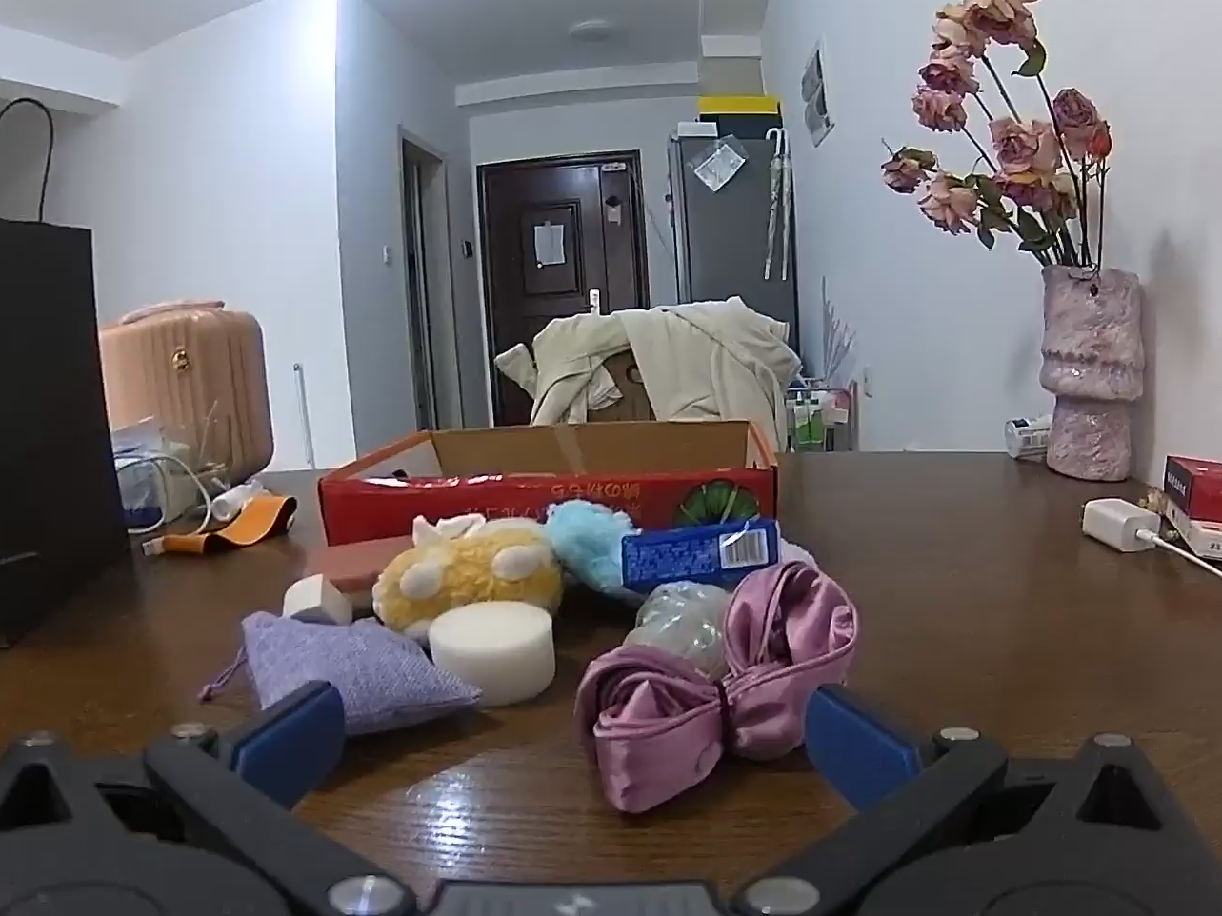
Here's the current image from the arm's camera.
Could you tell me whether the white round sponge located at x=498, y=648 would fit into a gap 8.4cm wide?
(A) Yes (B) No
Answer: A
How much distance separates the camera from the purple satin bow?
(A) 13.0cm (B) 23.7cm
Answer: B
Which is the more faraway one, the yellow plush toy or the lilac cloth pouch located at x=382, y=674?
(A) the yellow plush toy (B) the lilac cloth pouch
Answer: A
